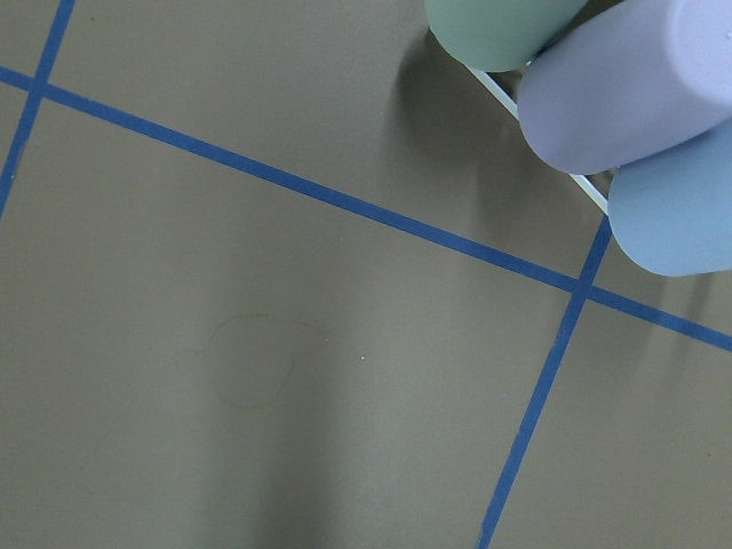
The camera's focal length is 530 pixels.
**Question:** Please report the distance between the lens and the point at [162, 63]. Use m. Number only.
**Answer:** 0.361

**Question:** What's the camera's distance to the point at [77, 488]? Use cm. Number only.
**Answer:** 37.8

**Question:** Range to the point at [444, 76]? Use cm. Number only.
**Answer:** 35.8

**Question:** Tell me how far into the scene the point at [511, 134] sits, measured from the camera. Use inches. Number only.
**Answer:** 14.2

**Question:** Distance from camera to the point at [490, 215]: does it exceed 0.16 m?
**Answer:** Yes.

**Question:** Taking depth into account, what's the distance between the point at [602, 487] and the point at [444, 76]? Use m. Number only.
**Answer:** 0.307

